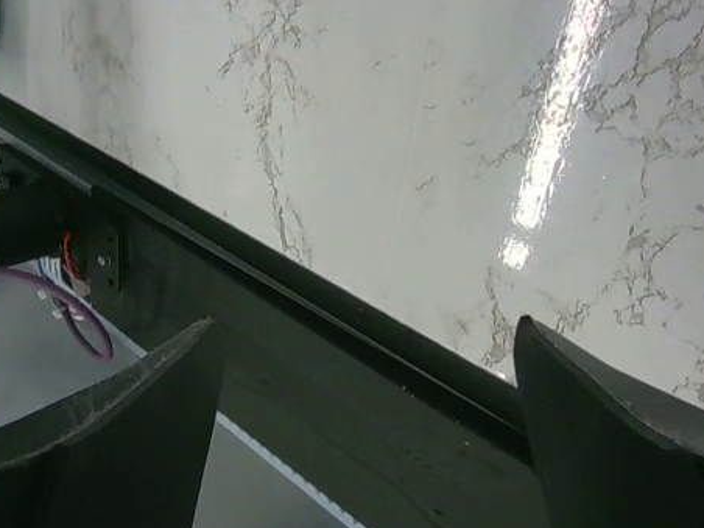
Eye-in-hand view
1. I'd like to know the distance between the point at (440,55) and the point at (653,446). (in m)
Somewhere around 0.223 m.
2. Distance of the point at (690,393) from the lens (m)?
About 0.239 m.
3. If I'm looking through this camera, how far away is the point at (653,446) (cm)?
Roughly 7.5 cm.
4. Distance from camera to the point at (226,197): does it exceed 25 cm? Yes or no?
yes
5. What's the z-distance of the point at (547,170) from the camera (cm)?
It's roughly 25.0 cm from the lens.
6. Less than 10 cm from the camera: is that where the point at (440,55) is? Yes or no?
no
